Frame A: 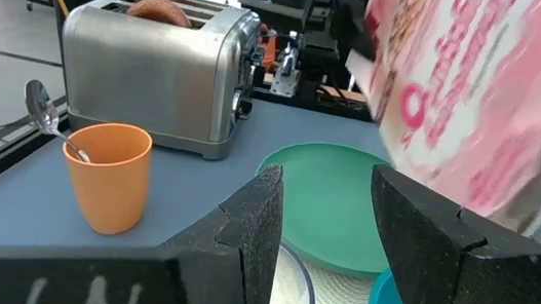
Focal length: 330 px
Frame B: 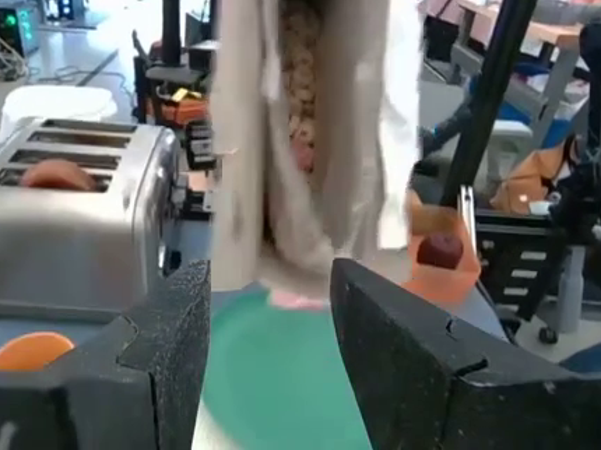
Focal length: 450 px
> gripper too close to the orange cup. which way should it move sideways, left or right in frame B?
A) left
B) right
B) right
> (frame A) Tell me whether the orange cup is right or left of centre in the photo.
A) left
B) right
A) left
